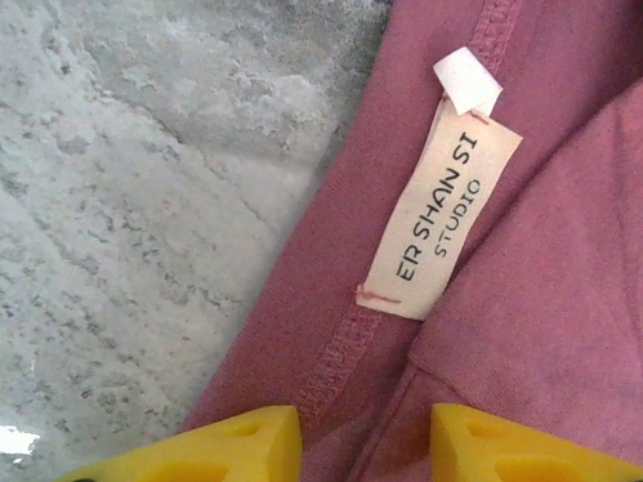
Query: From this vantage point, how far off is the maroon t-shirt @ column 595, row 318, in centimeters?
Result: Estimated at 10.8 cm.
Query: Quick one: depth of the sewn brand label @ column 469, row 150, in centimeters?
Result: It's roughly 9.7 cm from the lens.
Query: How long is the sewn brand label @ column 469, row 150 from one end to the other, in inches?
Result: 1.6 in.
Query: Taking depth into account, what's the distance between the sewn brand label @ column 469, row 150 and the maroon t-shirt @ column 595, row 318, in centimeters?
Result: About 4.7 cm, straight-line.
